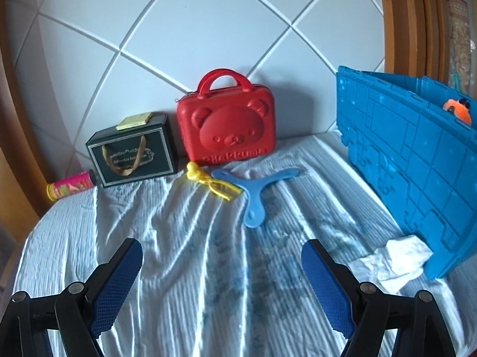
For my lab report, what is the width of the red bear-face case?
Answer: Probably around 27.6 cm.
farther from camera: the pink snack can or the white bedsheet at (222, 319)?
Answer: The pink snack can is deeper.
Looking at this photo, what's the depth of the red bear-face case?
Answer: I'd estimate 61.5 cm.
